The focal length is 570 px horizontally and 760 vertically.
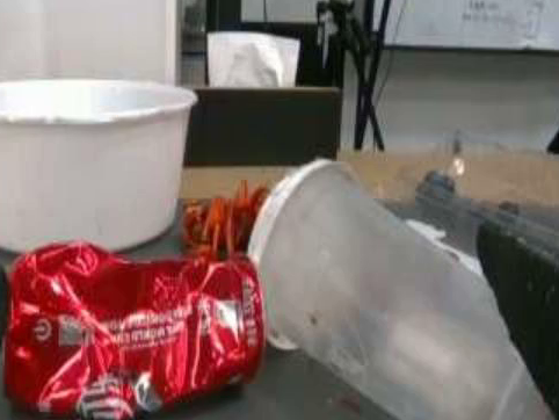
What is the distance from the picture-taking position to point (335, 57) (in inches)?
89.59

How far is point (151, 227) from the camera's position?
1.555 feet

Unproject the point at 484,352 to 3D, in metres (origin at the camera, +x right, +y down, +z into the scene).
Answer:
(0.082, 0.044, 0.246)

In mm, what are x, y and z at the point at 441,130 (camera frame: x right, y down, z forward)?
(786, -295, 2964)

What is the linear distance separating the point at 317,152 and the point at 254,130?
0.088m

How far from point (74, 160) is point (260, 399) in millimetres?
205

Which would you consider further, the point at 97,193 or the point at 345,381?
the point at 97,193

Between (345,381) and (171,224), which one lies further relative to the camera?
(171,224)

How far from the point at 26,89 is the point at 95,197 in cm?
20.5

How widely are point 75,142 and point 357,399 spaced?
9.40 inches

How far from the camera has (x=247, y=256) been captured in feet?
0.981

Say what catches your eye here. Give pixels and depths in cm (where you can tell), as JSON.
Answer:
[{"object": "clear plastic cup", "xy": [390, 313]}, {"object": "crushed red can", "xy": [135, 340], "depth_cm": 27.6}]

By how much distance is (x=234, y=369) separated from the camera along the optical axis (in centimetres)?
28.1

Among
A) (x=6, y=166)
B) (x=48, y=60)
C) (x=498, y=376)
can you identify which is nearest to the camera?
(x=498, y=376)

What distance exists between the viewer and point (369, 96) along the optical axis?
2.231 meters

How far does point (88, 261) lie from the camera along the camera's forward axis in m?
0.280

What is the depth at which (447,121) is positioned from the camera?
2963mm

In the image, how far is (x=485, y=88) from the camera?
2953 mm
